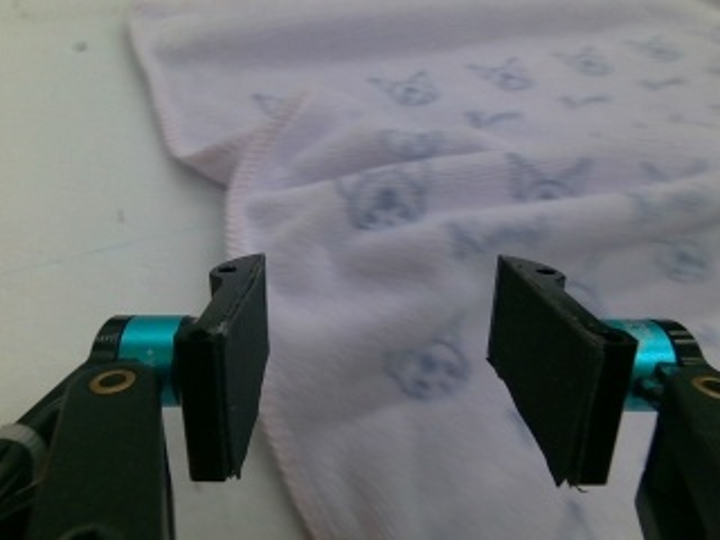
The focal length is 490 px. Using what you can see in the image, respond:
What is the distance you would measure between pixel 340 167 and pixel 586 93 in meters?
0.14

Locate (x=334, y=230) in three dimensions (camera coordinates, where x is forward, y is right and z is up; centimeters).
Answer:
(15.1, -0.8, 1.2)

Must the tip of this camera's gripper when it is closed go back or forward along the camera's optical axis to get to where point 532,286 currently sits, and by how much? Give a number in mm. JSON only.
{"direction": "back", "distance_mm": 23}

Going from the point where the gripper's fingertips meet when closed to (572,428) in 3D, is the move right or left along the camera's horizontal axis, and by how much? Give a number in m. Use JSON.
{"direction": "right", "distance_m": 0.028}

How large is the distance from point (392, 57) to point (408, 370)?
0.551 feet

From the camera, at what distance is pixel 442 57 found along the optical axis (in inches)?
9.50

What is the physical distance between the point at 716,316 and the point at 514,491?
0.10 metres

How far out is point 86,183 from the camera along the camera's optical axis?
0.520 ft

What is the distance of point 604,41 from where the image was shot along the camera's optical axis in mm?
278

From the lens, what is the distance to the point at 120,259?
0.14 m

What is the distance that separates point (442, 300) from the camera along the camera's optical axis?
0.14 meters

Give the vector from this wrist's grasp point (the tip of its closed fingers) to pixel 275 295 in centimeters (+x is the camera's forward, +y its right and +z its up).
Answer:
(1.7, -2.7, -0.1)

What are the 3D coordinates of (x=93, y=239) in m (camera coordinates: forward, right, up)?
(0.146, -0.083, 0.009)

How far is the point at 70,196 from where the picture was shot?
0.15 meters

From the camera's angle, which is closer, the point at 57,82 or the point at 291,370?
the point at 291,370

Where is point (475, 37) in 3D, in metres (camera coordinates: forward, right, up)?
(0.259, 0.061, 0.123)

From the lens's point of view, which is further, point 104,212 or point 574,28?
point 574,28

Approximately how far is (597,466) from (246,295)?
0.199 feet

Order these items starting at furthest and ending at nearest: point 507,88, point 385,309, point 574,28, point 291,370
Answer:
point 574,28 > point 507,88 > point 385,309 > point 291,370

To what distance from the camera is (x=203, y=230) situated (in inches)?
6.10

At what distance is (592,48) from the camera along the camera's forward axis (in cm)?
27.1

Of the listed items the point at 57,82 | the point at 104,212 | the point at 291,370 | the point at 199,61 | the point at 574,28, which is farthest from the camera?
the point at 574,28

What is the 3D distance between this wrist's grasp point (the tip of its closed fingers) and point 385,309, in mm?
19

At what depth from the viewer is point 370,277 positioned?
0.465ft

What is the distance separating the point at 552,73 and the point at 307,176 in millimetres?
154

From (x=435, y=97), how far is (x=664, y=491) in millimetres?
185

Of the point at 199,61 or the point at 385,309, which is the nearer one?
the point at 385,309
